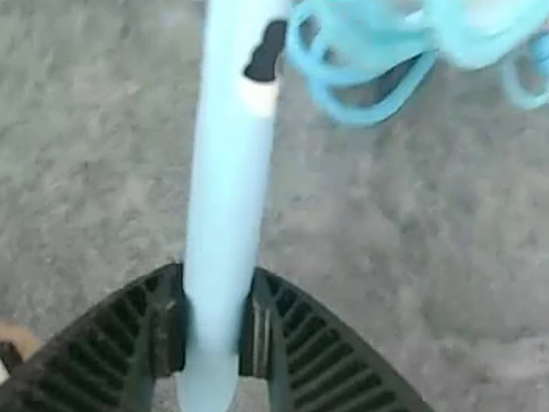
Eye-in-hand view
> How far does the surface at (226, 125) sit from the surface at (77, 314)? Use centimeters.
16.3 centimeters
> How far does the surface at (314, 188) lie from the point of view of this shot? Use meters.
0.253 meters
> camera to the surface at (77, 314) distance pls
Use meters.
0.245 meters
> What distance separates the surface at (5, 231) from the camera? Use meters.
0.234 meters
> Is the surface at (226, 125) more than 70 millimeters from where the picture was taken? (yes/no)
yes
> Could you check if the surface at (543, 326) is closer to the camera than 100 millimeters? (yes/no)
no
